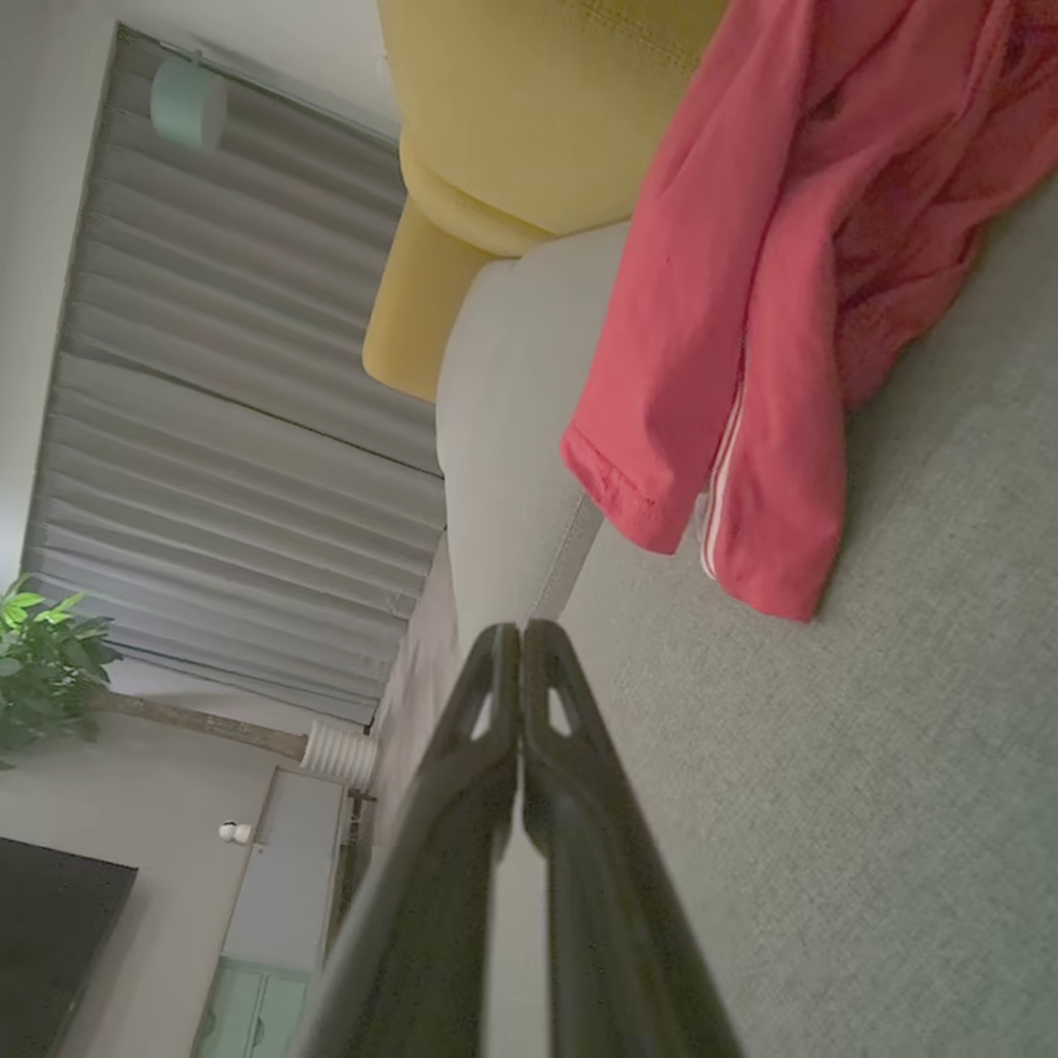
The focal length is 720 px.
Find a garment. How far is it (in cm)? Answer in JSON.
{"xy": [791, 278], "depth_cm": 19.6}
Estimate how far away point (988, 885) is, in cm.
14.9
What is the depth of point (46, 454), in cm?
365.6
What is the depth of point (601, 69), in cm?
50.9
